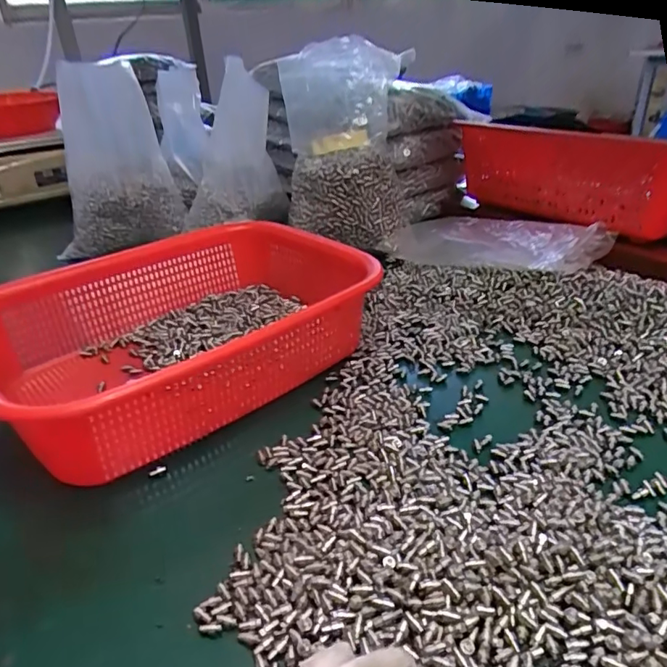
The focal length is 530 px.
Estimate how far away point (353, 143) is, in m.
0.53
